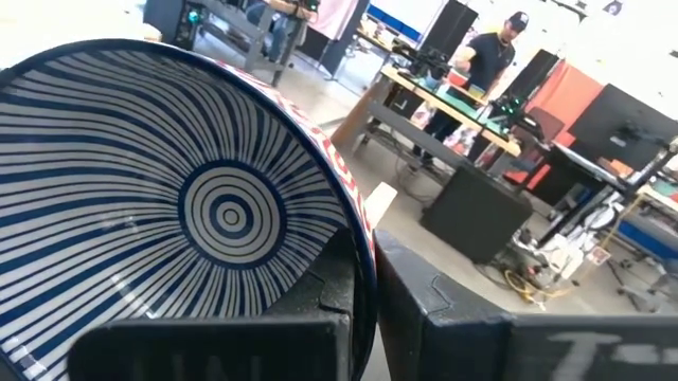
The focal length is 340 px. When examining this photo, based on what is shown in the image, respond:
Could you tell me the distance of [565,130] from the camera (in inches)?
109.49

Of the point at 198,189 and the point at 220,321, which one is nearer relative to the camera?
the point at 220,321

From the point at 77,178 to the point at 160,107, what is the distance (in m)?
0.04

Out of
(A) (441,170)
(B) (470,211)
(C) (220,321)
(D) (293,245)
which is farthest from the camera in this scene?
(A) (441,170)

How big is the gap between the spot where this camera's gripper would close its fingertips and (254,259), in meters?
0.05

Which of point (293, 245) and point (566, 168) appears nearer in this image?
point (293, 245)

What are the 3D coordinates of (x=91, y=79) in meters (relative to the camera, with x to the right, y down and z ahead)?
(-0.078, -0.035, 0.107)

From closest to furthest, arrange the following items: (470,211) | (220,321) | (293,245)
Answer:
(220,321), (293,245), (470,211)

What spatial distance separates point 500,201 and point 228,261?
2.65 m

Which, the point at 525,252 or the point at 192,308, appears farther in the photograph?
the point at 525,252

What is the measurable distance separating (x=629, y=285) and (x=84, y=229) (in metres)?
4.96

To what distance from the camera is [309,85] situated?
14.304 ft

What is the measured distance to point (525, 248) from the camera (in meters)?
2.89

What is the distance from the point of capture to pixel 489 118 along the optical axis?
2910 millimetres

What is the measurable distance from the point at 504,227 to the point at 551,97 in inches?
64.45

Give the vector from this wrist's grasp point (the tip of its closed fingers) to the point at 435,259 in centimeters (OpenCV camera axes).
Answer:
(66.7, 47.7, 236.4)

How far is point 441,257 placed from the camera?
8.326 ft

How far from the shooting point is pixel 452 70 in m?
2.86

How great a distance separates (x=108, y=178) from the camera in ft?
0.42

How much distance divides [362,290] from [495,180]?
2825mm

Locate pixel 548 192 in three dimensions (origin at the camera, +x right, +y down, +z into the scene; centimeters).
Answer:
(181.1, 1.5, 301.0)

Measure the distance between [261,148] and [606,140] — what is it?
329.1cm

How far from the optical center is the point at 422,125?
3.17m

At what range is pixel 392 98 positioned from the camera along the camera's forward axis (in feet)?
10.46

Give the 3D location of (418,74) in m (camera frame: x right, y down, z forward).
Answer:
(0.689, -1.025, 3.058)

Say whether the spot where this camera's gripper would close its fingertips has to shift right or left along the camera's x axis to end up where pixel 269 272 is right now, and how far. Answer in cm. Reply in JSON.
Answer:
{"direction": "left", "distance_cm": 3.8}

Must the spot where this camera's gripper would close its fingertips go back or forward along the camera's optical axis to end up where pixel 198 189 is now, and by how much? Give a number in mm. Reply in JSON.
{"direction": "forward", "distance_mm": 25}
